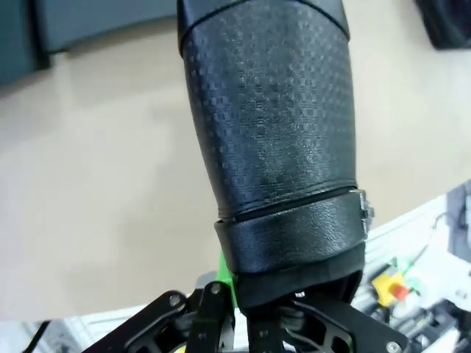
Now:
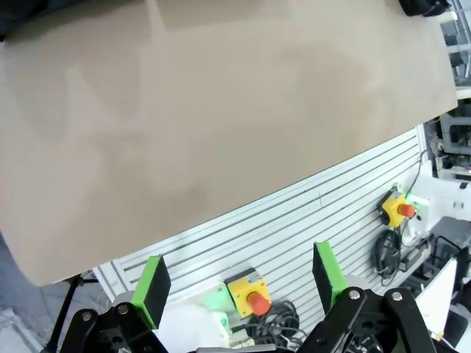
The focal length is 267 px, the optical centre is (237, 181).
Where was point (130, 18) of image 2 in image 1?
[41, 95]
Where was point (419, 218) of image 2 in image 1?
[418, 293]
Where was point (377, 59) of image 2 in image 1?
[379, 120]
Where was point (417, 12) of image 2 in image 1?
[450, 47]
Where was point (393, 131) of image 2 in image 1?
[388, 216]
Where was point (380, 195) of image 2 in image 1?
[374, 267]
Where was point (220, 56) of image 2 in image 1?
[134, 140]
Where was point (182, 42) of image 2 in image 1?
[91, 123]
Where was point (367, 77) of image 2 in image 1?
[358, 149]
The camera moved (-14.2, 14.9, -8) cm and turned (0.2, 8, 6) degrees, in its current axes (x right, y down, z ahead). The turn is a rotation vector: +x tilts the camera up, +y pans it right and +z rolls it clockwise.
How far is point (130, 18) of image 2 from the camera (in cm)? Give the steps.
Same point in image 1: (41, 95)
Lens distortion: too large to triangulate
Depth by eye ≈ 30.3 cm
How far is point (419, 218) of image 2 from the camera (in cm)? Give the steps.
Same point in image 1: (418, 293)
Lens distortion: too large to triangulate
Depth by eye ≈ 73.7 cm
